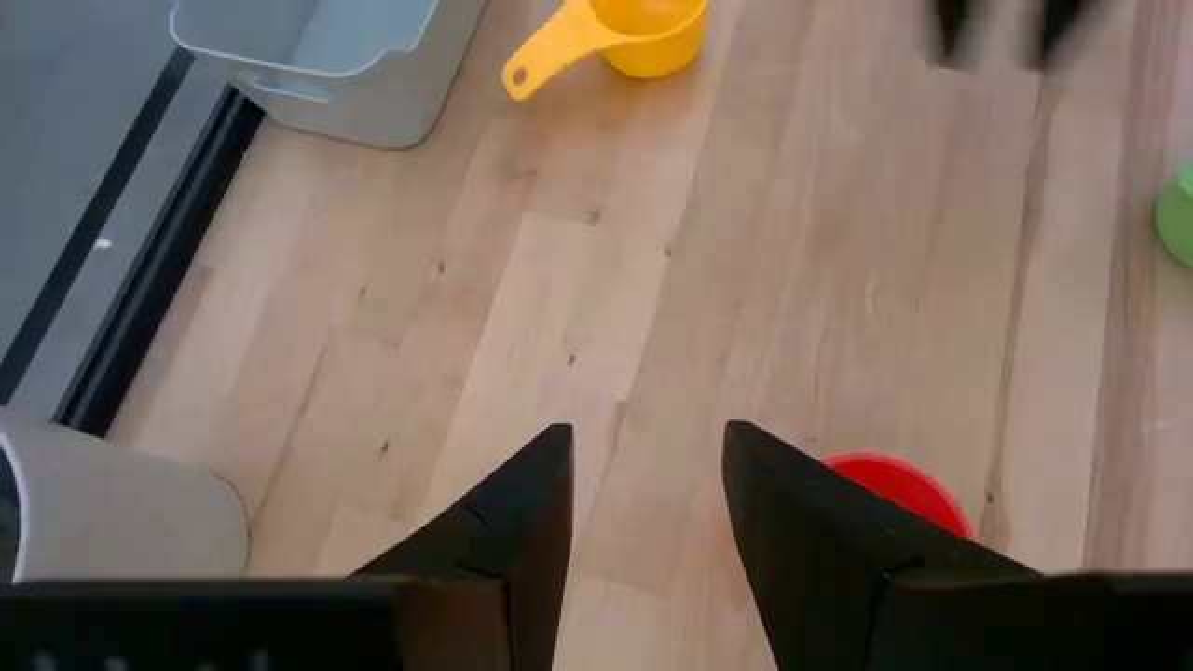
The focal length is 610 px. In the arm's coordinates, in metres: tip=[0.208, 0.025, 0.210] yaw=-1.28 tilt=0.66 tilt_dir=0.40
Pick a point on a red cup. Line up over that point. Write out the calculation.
Red cup: pixel (888, 476)
Going straight down, the gripper lands at: (657, 506)
Offset right in the image ≈ 0.111 m
Offset up in the image ≈ 0.012 m
Image right, in the arm's axes = (cos(yaw), sin(yaw)) = (cos(-1.28), sin(-1.28)) = (0.287, -0.958)
Image up, in the arm's axes = (-sin(yaw), cos(yaw)) = (0.958, 0.287)
Move = offset right × image right + offset up × image up = 0.111 × (0.287, -0.958) + 0.012 × (0.958, 0.287) = (0.043, -0.103) m
New position = tip + move = (0.208, 0.025) + (0.043, -0.103) = (0.251, -0.078) m
Length of the move = √(0.043² + (-0.103)²) = 0.112 m
Already lined up (within 0.02 m)? 0.112 ≥ 0.02, so no
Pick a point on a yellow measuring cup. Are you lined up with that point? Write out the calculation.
Yellow measuring cup: pixel (664, 45)
Going straight down, the gripper lands at: (657, 506)
Offset right in the image ≈ 0.011 m
Offset up in the image ≈ 0.265 m
Image right, in the arm's axes = (cos(yaw), sin(yaw)) = (cos(-1.28), sin(-1.28)) = (0.287, -0.958)
Image up, in the arm's axes = (-sin(yaw), cos(yaw)) = (0.958, 0.287)
Move = offset right × image right + offset up × image up = 0.011 × (0.287, -0.958) + 0.265 × (0.958, 0.287) = (0.257, 0.066) m
New position = tip + move = (0.208, 0.025) + (0.257, 0.066) = (0.465, 0.091) m
Length of the move = √(0.257² + 0.066²) = 0.265 m
Lined up (within 0.02 m)? 0.265 ≥ 0.02, so no
